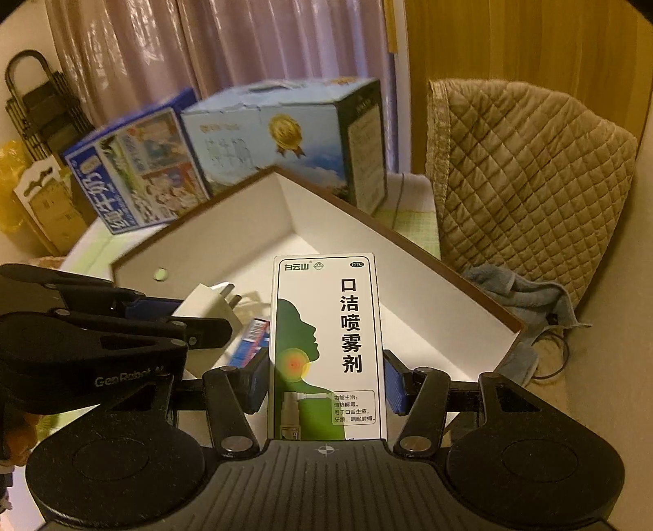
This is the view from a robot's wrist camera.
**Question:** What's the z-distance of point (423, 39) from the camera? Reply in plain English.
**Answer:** 13 inches.

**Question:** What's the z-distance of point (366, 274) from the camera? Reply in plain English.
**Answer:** 6 inches.

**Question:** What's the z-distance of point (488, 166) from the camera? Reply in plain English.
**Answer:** 16 inches.

